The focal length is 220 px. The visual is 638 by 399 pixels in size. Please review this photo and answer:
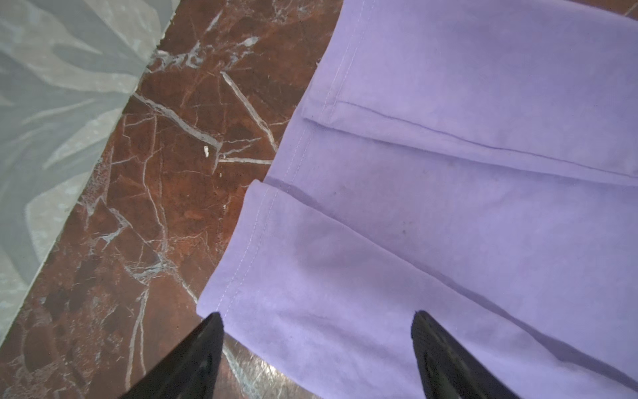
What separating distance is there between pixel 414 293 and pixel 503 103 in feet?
0.39

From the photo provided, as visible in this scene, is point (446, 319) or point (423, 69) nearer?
point (446, 319)

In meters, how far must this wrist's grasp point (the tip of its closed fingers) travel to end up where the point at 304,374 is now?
0.07

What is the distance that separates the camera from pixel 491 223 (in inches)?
5.03

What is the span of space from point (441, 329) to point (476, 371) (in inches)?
0.68

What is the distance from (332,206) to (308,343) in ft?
0.27

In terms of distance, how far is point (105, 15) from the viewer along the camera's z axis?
22.0cm

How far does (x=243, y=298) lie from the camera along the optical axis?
0.15m

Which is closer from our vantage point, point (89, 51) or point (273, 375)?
point (273, 375)

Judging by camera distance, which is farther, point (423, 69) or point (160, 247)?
point (160, 247)

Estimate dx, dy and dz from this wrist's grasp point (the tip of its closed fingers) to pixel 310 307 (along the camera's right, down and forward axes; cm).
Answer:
(-0.4, 1.4, 4.9)

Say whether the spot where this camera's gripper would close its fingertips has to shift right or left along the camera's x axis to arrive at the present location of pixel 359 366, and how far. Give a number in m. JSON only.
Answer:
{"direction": "right", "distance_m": 0.025}

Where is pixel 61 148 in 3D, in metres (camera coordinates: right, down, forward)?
(-0.265, -0.048, 0.230)

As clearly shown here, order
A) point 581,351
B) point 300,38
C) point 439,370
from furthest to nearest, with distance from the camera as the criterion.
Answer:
1. point 300,38
2. point 581,351
3. point 439,370

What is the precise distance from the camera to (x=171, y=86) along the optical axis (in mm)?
194

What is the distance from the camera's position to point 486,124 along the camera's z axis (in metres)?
0.14

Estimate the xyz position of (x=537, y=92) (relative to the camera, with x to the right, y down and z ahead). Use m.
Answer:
(0.130, -0.059, 0.132)

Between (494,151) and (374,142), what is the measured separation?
0.07m

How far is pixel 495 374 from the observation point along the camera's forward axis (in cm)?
11.8

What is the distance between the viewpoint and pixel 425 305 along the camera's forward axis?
129mm

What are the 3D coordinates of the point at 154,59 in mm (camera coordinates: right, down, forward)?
(-148, -118, 202)

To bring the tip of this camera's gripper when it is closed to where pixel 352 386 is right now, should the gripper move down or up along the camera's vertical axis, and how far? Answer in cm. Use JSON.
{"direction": "down", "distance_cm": 5.2}

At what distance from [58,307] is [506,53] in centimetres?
37.7

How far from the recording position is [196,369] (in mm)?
75

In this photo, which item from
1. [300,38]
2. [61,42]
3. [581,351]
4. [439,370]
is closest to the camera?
[439,370]

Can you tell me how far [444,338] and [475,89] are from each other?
0.14 m

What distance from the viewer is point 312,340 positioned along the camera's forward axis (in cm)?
14.0
